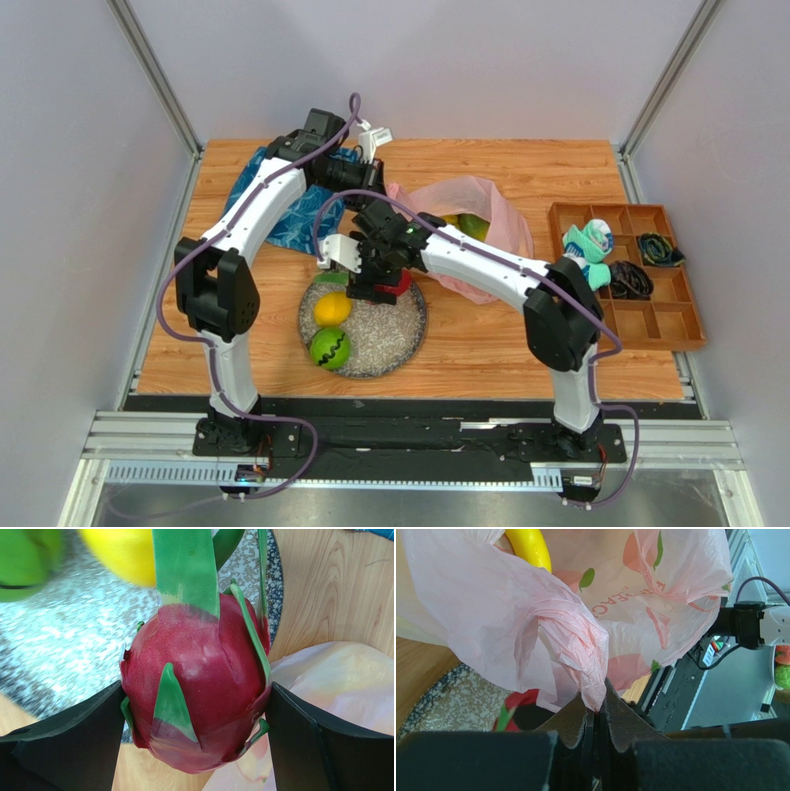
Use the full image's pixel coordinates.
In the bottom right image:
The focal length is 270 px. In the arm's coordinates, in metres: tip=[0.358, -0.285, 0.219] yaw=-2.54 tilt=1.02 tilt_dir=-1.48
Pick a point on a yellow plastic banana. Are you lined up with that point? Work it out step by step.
Yellow plastic banana: at (528, 543)
Spot straight below the gripper: (484, 658)
Offset right in the picture ≈ 0.036 m
Offset up in the picture ≈ 0.130 m
Picture right, in the arm's axes = (cos(yaw), sin(yaw)) = (cos(-2.54), sin(-2.54)) = (-0.824, -0.566)
Picture up, in the arm's axes = (-sin(yaw), cos(yaw)) = (0.566, -0.824)
Move = offset right * picture right + offset up * picture up = 0.036 * (-0.824, -0.566) + 0.130 * (0.566, -0.824) = (0.044, -0.127) m
Target = tip + move = (0.358, -0.285) + (0.044, -0.127) = (0.402, -0.412) m
Length of the move = sqrt(0.044^2 + (-0.127)^2) = 0.134 m
Lined up (within 0.02 m)? 0.134 >= 0.02, so no
